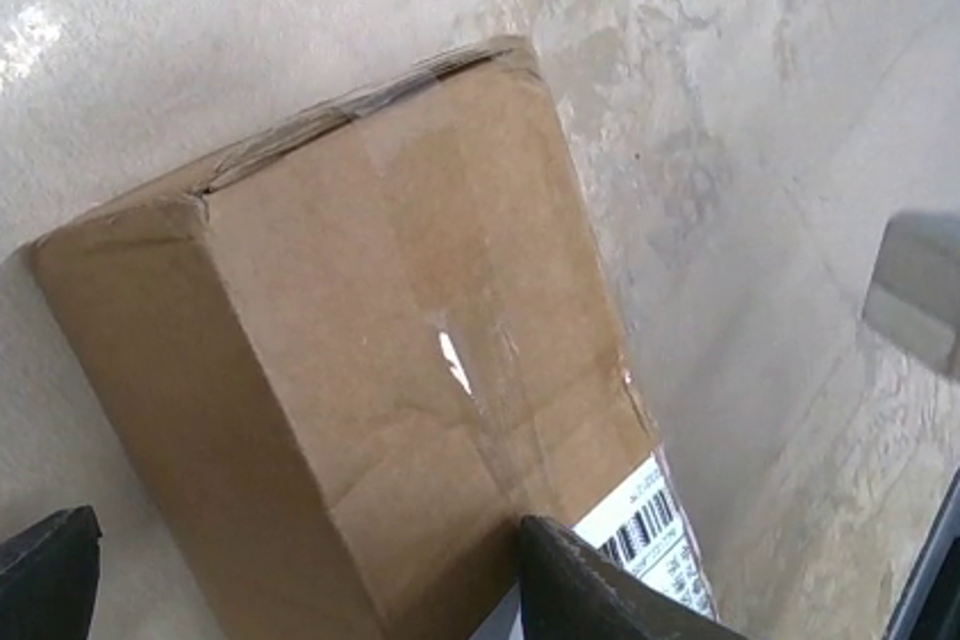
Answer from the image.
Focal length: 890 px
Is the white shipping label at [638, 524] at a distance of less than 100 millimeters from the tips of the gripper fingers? yes
